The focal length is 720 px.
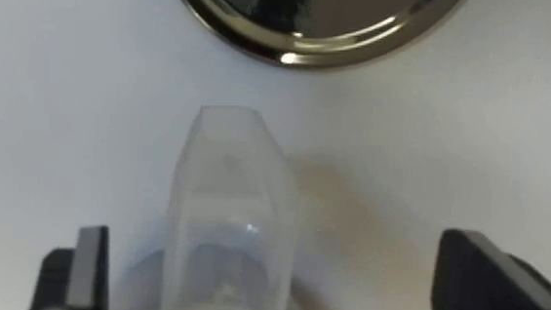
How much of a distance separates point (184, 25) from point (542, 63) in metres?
0.11

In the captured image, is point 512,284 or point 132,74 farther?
point 132,74

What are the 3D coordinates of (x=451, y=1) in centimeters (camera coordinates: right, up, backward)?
(4.9, 4.4, -22.3)

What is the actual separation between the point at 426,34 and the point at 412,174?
43mm

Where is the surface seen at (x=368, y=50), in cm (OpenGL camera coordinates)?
(2.6, 3.1, -22.4)

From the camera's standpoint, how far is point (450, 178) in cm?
23.9

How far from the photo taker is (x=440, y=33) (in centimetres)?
22.9

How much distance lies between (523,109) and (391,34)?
48mm

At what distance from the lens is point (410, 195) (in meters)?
0.24

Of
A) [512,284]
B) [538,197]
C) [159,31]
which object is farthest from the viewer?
[538,197]

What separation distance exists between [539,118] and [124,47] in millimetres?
128

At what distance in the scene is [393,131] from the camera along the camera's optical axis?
234mm

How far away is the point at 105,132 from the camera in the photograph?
0.22 m

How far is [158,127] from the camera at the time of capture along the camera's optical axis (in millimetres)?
225

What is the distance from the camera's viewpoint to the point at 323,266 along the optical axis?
241 millimetres

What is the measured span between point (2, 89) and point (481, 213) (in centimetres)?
15.7

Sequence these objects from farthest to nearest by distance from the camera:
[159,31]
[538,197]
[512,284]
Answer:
[538,197] → [159,31] → [512,284]

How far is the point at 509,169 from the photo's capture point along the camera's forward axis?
0.789 ft

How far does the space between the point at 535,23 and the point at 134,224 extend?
13.5 centimetres

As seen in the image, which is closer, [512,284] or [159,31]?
[512,284]

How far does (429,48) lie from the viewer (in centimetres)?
22.9

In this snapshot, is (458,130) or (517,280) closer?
(517,280)

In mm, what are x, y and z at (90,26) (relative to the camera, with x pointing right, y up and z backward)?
(-57, 40, -216)
